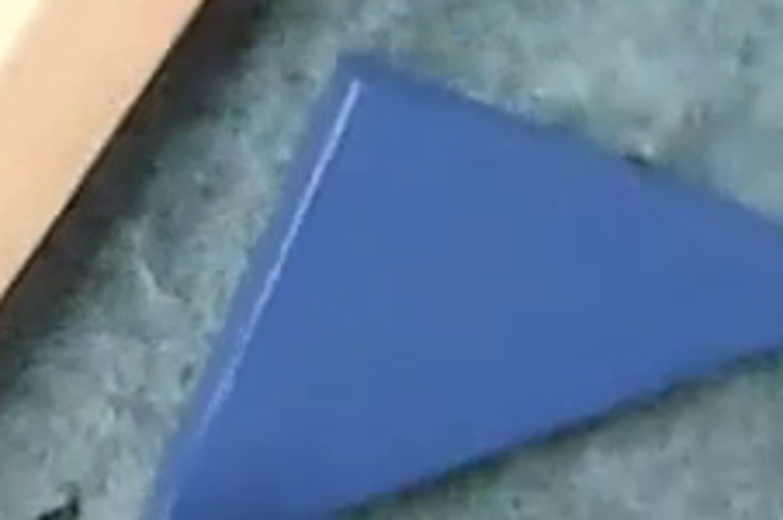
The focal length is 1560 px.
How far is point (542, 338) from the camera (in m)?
0.12
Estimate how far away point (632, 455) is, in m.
0.14
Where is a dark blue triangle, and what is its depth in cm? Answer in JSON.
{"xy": [483, 303], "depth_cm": 12.2}
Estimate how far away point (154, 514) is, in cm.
13.3
